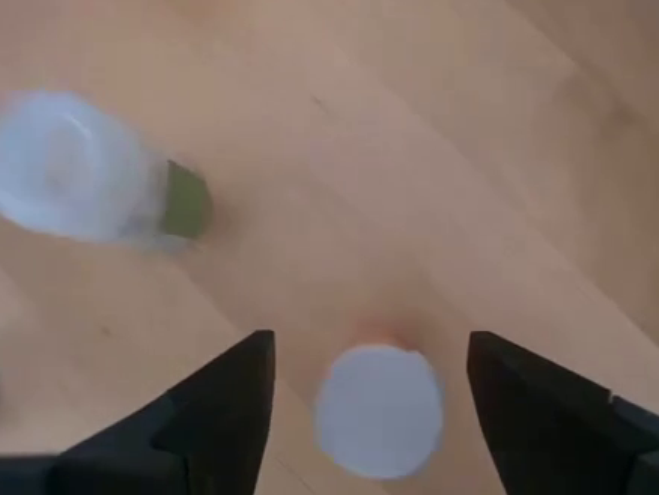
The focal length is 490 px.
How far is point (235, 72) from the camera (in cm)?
16.3
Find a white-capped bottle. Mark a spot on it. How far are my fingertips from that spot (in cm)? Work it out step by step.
Where the fingertips would meet: pixel (378, 348), depth ≈ 10.9 cm
White-capped bottle: pixel (376, 411), depth ≈ 9.6 cm
Ahead = object depth - fingertip depth = 9.6 - 10.9 = -1.3 cm
Right of the fingertips ≈ -0.2 cm
Down from the fingertips ≈ 1.0 cm
Straight-line distance = √(ahead² + right² + down²) = √((-1.3)² + (-0.2)² + 1.0²) = 1.7 cm
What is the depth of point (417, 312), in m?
0.16
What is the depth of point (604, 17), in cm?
15.4
